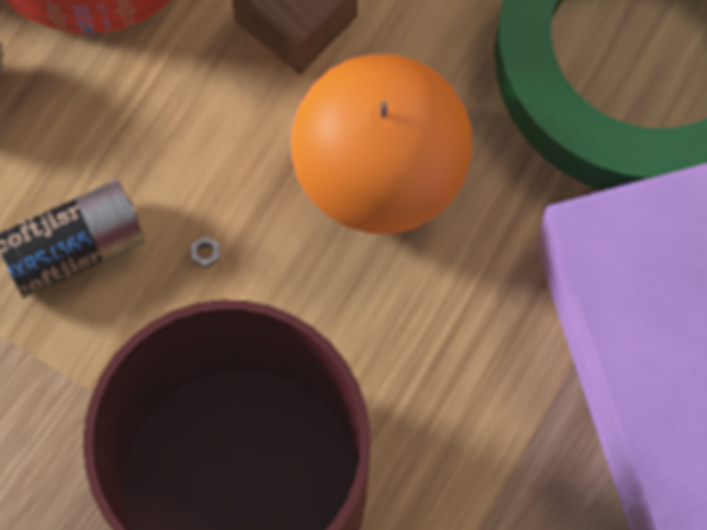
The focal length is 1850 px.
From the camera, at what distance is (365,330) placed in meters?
0.680

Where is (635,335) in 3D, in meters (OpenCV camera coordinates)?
(0.095, 0.024, 0.635)

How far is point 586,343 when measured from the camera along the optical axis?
64.6cm

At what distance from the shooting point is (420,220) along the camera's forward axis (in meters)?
0.659

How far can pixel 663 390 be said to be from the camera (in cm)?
63.0

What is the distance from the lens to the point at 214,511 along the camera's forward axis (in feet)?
2.157

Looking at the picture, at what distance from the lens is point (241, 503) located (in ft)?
2.160

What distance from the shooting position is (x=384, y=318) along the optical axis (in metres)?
0.682

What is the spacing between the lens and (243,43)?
712 millimetres

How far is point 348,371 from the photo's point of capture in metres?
0.582
